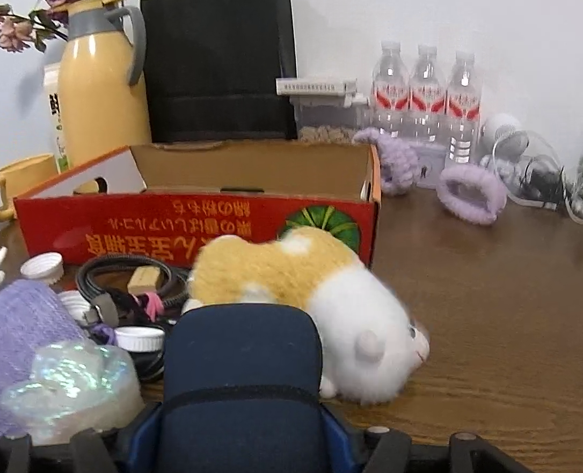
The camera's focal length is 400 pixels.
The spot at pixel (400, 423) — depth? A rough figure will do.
18 cm.
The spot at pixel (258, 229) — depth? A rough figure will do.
28 cm.
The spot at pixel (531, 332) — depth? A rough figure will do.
25 cm.
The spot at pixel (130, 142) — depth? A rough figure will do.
55 cm.
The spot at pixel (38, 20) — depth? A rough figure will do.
57 cm.
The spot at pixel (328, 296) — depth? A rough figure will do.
19 cm.
